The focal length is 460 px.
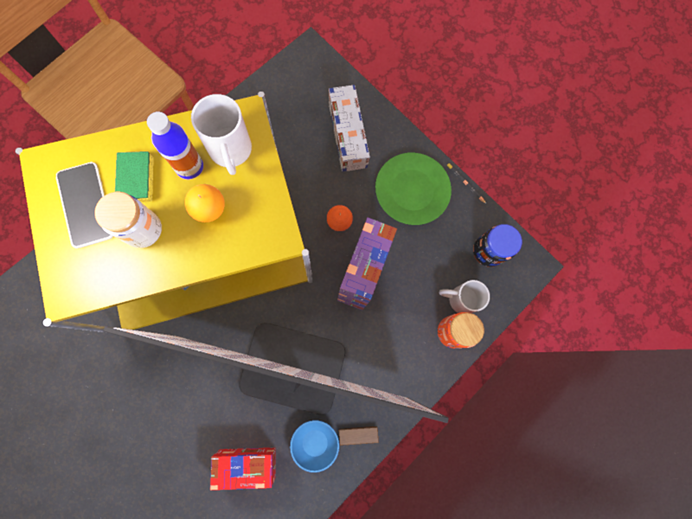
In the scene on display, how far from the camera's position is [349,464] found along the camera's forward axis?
1046 millimetres

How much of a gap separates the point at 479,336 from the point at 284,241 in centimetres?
47.7

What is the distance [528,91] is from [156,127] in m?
2.065

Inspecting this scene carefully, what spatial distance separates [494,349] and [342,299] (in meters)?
1.169

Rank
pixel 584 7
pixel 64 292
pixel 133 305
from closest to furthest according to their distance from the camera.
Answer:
pixel 64 292 → pixel 133 305 → pixel 584 7

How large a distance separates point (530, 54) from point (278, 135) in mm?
1702

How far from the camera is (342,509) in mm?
1841

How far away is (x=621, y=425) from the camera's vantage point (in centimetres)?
100.7

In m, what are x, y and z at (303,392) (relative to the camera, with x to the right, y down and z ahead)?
(-0.098, 0.305, 1.064)

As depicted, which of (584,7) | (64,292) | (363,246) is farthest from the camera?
(584,7)

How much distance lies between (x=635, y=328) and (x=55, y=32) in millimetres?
3003

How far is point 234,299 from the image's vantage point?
3.586 feet

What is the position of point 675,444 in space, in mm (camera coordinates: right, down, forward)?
(597, 334, 839)

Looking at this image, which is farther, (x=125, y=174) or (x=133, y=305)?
(x=133, y=305)

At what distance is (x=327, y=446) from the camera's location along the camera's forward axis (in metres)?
1.047

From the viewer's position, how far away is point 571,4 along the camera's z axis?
237.7 cm

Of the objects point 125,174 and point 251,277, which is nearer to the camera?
point 125,174

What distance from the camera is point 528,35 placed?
7.637 feet

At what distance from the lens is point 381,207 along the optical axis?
1.175m

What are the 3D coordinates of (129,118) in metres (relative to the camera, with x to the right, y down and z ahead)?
(-0.769, -0.499, 1.647)

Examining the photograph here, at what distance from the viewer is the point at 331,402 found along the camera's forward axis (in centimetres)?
106.2

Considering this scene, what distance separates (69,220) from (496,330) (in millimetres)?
933

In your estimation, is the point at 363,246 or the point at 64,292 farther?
the point at 363,246
